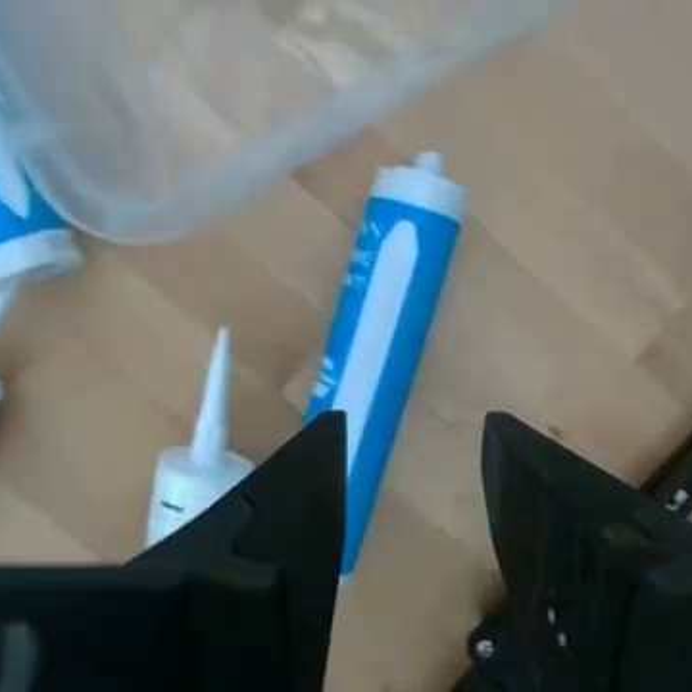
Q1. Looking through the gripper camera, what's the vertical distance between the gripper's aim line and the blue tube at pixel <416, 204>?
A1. up by 1.5 centimeters

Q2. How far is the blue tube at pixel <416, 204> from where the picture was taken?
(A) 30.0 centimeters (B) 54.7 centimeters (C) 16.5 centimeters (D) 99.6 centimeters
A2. A

